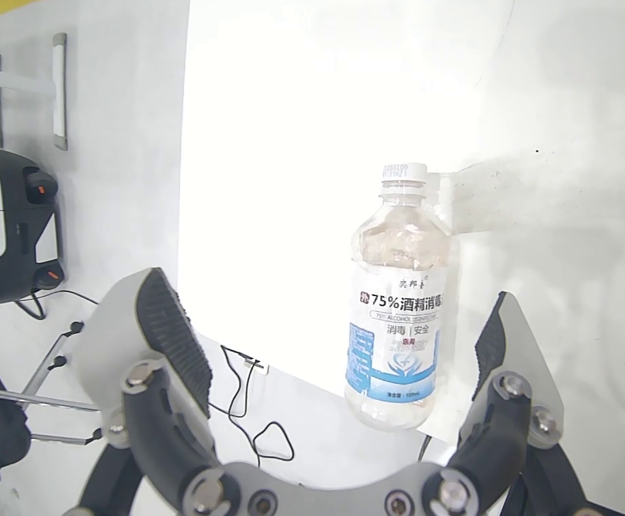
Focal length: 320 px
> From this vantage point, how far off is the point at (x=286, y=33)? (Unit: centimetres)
27.3
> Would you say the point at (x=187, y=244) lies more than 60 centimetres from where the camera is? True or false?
False.
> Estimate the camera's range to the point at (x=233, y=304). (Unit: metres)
0.343
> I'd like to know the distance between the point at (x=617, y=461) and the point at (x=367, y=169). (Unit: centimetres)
28.0
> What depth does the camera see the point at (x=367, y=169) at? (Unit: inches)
10.1
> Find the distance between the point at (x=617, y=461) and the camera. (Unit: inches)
7.5
